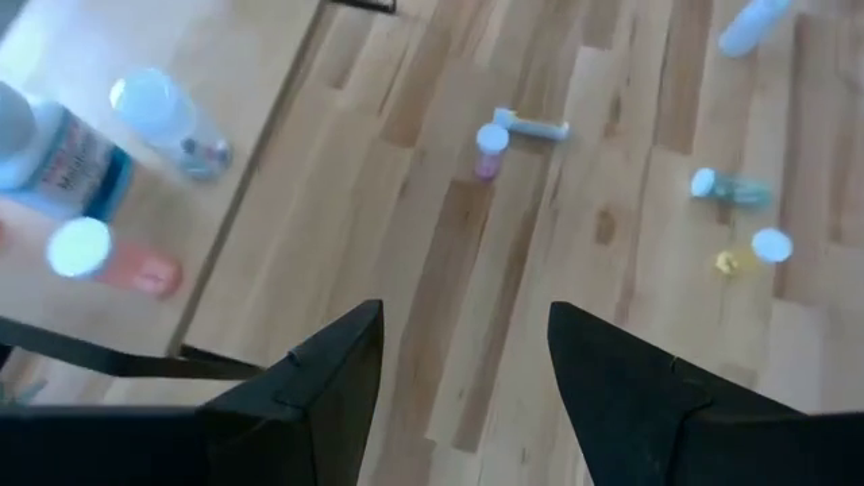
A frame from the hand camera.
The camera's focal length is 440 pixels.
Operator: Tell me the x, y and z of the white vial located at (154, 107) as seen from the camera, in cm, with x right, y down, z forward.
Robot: [-13.6, -6.8, 21.0]
